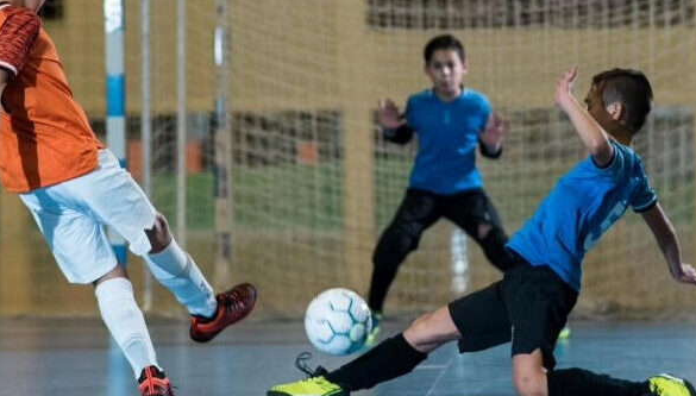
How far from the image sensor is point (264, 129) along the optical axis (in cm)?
2133

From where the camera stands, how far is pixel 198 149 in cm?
2387

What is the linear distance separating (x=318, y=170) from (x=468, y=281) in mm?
1942

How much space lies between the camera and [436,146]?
15374 millimetres

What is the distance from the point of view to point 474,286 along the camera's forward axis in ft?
65.8

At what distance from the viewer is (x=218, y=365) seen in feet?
42.6

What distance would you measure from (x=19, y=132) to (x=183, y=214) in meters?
9.09

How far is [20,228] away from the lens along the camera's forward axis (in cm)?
3014

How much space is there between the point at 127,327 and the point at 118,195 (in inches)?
17.9

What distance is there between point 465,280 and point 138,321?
10.3 m

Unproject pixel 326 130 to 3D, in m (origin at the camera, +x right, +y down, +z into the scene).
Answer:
(-0.16, -0.51, 21.19)

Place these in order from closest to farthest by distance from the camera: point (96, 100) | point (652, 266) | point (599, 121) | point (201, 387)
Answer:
point (599, 121), point (201, 387), point (652, 266), point (96, 100)

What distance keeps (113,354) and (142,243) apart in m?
4.12

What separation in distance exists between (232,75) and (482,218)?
5835mm

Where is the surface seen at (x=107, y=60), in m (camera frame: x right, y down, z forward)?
(-1.39, -0.80, 16.22)

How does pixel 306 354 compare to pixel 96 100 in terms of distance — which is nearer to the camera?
pixel 306 354

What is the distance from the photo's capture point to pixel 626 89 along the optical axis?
30.6 feet

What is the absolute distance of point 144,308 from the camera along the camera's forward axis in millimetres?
17900

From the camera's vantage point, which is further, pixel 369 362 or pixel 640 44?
pixel 640 44

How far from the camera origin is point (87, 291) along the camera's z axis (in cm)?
2204

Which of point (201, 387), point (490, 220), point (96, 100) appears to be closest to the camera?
point (201, 387)

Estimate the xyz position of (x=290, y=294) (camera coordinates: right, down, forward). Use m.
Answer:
(-0.39, 0.66, 19.36)

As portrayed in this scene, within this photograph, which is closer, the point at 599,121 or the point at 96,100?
the point at 599,121
